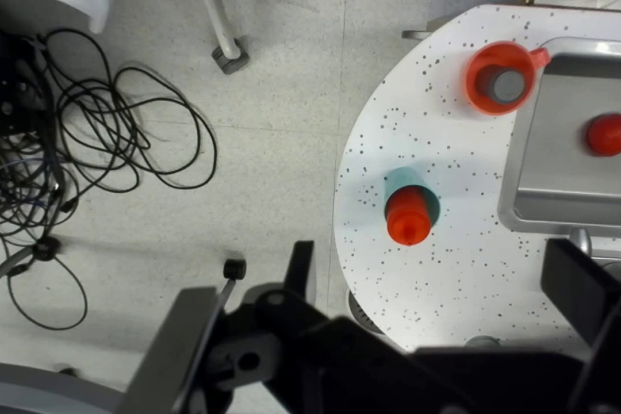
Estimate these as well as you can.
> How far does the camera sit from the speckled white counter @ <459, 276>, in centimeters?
45.6
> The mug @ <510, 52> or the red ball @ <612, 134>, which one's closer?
mug
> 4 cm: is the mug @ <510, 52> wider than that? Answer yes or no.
Yes
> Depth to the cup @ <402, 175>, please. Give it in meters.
0.390
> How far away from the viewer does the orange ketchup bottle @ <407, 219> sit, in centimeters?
30.9
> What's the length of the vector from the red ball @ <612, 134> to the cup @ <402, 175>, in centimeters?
22.8
